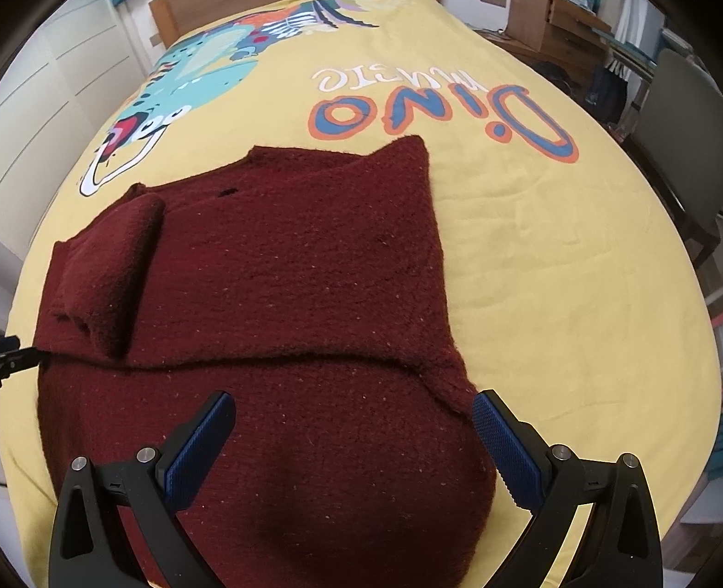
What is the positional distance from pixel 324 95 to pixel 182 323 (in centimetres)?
33.7

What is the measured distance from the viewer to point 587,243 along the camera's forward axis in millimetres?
197

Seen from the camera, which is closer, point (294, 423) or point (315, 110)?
point (294, 423)

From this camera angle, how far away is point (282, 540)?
0.399 feet

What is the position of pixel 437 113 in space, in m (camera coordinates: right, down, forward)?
(0.090, -0.215, 0.279)

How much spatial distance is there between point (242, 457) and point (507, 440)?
149 mm

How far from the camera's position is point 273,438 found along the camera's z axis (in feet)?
0.491

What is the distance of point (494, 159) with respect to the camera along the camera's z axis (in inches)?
9.36

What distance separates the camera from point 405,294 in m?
0.170

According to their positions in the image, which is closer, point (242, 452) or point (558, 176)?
point (242, 452)

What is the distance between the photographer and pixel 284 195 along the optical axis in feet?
0.698

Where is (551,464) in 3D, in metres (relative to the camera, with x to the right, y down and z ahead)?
(0.054, 0.047, 0.056)

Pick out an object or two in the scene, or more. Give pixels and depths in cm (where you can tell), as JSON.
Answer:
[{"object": "dark red knitted sweater", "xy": [279, 280], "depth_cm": 18.4}, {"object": "chair", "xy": [684, 132]}, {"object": "yellow bedspread", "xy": [568, 280], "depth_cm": 18.4}, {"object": "white wardrobe", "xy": [49, 87]}]

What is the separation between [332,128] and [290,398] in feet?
0.888

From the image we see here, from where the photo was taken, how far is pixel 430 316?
0.162 m

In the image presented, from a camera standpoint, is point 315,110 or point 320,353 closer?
point 320,353

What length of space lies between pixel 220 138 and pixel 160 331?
0.260 metres

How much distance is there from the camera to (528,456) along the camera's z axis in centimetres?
6.2
